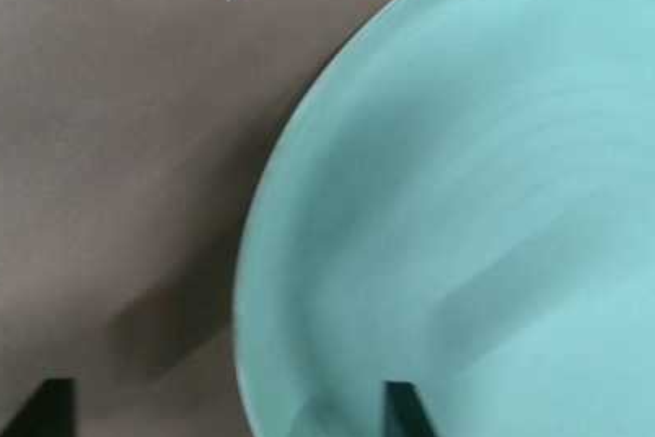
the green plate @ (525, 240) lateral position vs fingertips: 7.7 cm to the right
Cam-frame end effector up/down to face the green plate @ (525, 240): up
